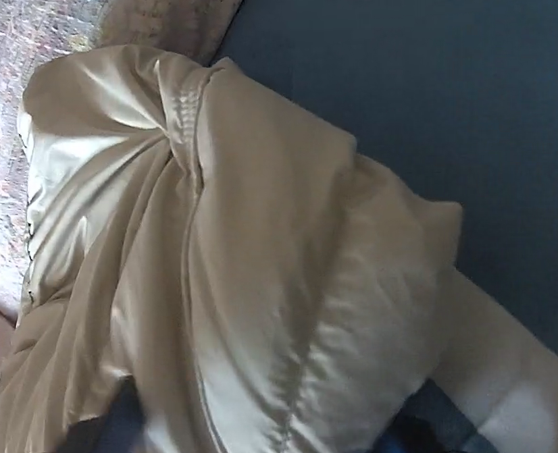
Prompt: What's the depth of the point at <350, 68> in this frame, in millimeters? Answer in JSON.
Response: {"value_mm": 162}

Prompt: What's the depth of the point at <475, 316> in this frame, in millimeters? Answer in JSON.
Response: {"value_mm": 101}

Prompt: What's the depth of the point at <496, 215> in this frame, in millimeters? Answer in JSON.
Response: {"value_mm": 102}

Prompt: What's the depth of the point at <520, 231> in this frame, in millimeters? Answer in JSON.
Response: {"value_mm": 96}

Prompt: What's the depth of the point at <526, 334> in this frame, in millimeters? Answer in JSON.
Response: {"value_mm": 88}

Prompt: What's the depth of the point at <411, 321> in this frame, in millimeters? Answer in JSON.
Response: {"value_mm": 82}

